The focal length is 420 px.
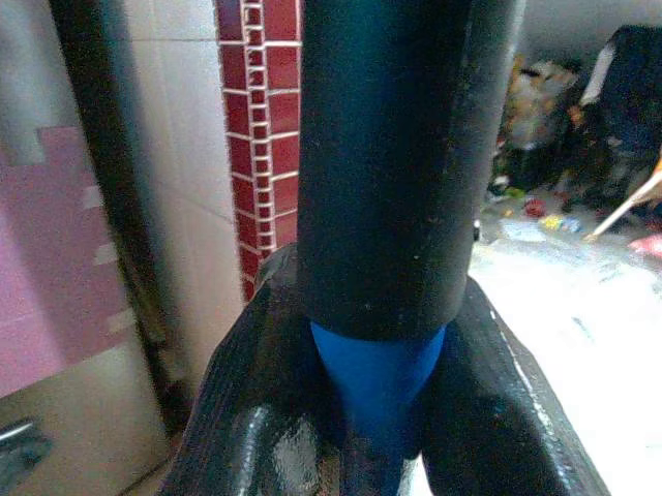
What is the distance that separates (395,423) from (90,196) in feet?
2.518

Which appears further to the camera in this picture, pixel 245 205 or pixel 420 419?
pixel 245 205

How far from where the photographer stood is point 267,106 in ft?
1.543

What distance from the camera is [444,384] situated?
0.062 m

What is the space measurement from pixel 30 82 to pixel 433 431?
755 mm

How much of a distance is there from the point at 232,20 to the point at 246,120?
10.3 centimetres

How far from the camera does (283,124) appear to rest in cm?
49.4

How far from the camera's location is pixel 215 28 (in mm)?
474

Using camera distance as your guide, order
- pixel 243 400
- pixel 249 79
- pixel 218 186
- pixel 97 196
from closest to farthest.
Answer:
pixel 243 400 < pixel 249 79 < pixel 218 186 < pixel 97 196

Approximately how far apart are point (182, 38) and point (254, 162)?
20.5cm

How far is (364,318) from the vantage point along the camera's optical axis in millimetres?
56

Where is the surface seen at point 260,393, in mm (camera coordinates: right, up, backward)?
(-9, -20, -55)

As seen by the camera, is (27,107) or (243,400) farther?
(27,107)

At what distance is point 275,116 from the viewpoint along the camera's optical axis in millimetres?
481

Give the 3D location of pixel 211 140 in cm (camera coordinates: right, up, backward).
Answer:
(-15.9, 13.9, -57.0)

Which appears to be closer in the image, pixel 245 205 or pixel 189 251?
pixel 245 205

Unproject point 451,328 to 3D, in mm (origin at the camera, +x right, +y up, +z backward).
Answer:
(19, -13, -65)

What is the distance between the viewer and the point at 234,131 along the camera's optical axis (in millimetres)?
507

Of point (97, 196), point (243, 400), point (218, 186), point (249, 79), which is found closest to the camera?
point (243, 400)

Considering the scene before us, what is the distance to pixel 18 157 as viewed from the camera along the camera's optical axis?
2.035 feet

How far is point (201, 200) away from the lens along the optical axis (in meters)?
0.662

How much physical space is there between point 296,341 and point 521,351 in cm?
3.4
